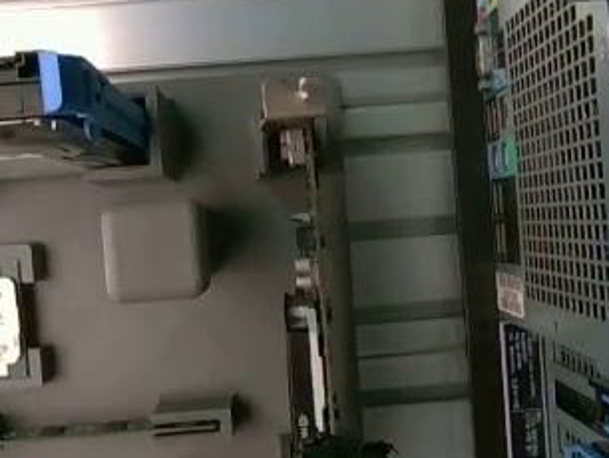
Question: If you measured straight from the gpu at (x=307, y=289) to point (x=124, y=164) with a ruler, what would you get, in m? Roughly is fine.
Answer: 0.09

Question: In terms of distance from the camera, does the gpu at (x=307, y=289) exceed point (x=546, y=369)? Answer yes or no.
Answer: no

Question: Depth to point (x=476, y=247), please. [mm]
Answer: 354

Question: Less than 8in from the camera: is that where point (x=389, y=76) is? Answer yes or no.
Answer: no

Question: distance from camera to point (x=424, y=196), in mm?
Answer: 371

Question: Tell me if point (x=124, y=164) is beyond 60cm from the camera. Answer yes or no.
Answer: no

